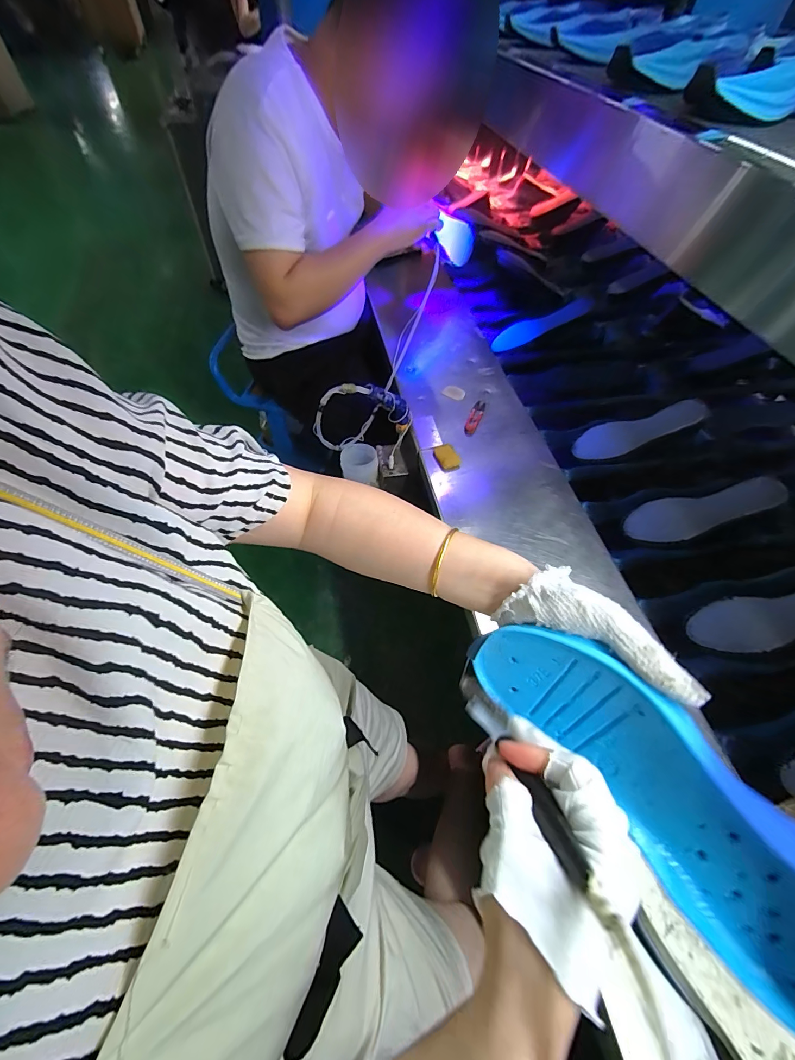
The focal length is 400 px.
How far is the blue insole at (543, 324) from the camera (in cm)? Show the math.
Edge pixels: (491, 350), (591, 300)
Actual span ≈ 27.7 cm
Apparent span = √((591 − 491)² + (350 − 300)²) = 112 px
Depth = focal length × actual span ÷ apparent span = 400 × 27.7 ÷ 112 = 98.9 cm
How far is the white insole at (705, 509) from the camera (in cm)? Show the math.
Edge pixels: (624, 531), (788, 494)
Actual span ≈ 28.1 cm
Apparent span = √((788 − 624)² + (531 − 494)²) = 168 px
Depth = focal length × actual span ÷ apparent span = 400 × 28.1 ÷ 168 = 66.9 cm
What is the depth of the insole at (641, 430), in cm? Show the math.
Edge pixels: (571, 452), (709, 413)
Actual span ≈ 27.7 cm
Apparent span = √((709 − 571)² + (452 − 413)²) = 143 px
Depth = focal length × actual span ÷ apparent span = 400 × 27.7 ÷ 143 = 77.5 cm
